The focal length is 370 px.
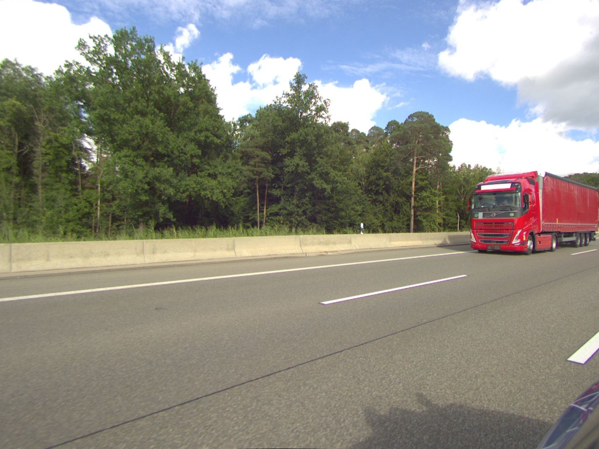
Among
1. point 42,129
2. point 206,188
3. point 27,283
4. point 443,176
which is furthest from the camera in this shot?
point 443,176

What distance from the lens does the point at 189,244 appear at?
42.9ft

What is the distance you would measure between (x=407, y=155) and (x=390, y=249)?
4738 cm

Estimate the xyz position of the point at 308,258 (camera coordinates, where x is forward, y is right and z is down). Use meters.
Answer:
(14.70, 0.35, 1.28)

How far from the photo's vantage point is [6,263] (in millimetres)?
9506

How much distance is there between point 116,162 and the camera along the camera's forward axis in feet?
78.9

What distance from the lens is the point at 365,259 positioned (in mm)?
14474

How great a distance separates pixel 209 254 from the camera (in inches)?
530

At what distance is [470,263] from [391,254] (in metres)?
3.79

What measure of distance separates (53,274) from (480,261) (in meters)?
14.1

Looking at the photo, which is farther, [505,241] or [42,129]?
[42,129]

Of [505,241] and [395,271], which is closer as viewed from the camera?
[395,271]

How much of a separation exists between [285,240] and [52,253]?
8645 mm

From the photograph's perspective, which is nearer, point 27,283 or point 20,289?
point 20,289

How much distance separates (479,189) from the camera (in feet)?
63.0

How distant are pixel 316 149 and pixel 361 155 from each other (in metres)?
25.2

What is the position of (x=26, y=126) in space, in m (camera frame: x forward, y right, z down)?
(40.89, -31.06, -10.72)

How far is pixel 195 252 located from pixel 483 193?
1467 cm

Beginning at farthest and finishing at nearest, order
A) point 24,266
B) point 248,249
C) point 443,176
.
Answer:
point 443,176, point 248,249, point 24,266

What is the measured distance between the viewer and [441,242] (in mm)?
24874

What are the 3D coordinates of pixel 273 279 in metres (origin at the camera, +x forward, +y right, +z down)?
(9.42, -0.65, 1.33)

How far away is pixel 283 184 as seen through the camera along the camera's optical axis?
50364 millimetres

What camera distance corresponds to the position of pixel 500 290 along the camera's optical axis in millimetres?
8334
